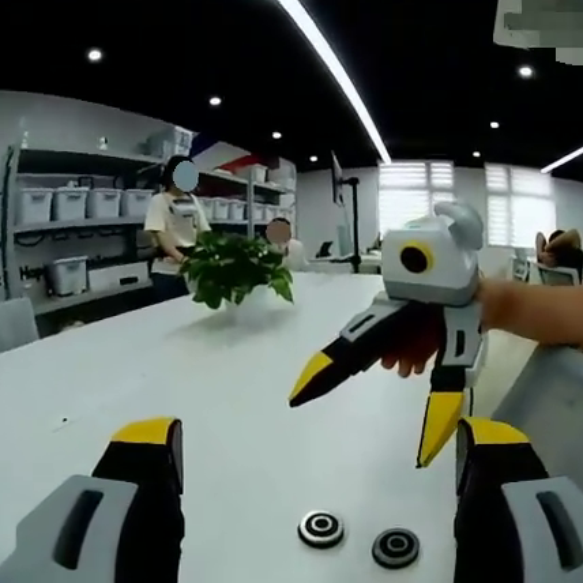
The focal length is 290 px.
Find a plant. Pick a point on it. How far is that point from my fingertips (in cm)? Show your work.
Where the fingertips would meet: pixel (338, 425), depth: about 11.6 cm
Plant: pixel (226, 264), depth: about 79.7 cm
Ahead = object depth - fingertip depth = 79.7 - 11.6 = 68.1 cm
Right of the fingertips: about -30.2 cm
Down from the fingertips: about -13.4 cm
Total distance = sqrt(ahead^2 + right^2 + down^2) = sqrt(68.1^2 + (-30.2)^2 + (-13.4)^2) = 75.7 cm
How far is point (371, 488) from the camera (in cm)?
27.1
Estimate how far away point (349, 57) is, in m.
2.409
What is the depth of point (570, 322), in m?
0.228
